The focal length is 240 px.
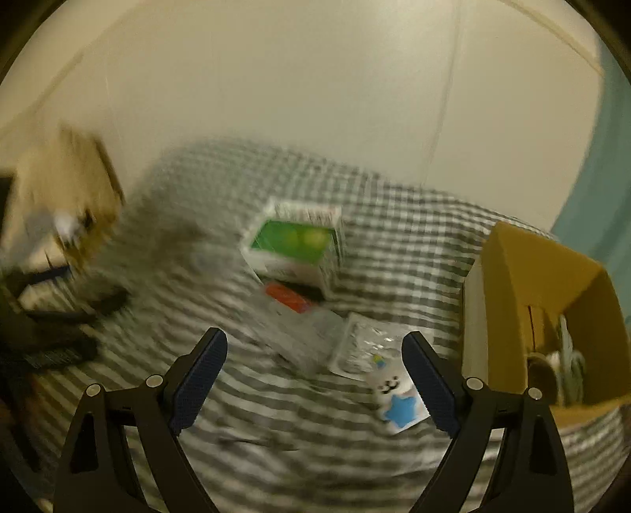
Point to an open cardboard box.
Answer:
(552, 300)

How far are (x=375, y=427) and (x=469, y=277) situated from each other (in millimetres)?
187

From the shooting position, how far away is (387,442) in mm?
141

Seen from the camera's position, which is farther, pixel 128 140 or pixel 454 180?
pixel 128 140

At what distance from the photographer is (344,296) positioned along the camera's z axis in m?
0.276

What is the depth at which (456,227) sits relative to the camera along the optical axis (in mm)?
302

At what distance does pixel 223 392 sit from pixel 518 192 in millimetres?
530

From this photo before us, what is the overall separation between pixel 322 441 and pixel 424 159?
1.338ft

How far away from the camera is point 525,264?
0.495 feet

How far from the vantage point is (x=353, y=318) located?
25.2cm

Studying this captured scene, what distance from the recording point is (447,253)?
0.288 m

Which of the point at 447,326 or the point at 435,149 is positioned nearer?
the point at 447,326

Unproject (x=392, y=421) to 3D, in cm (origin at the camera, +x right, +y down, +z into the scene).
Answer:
(5.9, 12.1, 15.3)

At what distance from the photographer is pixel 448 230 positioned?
30.2 centimetres

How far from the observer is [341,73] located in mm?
288

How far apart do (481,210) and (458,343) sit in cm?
23.0

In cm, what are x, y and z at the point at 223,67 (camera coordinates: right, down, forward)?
(-16.5, -35.2, 30.5)

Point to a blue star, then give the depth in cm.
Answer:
(398, 403), 15.5 cm

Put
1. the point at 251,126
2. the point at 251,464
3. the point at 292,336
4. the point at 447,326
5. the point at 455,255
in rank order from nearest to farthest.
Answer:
the point at 251,464 → the point at 292,336 → the point at 447,326 → the point at 455,255 → the point at 251,126
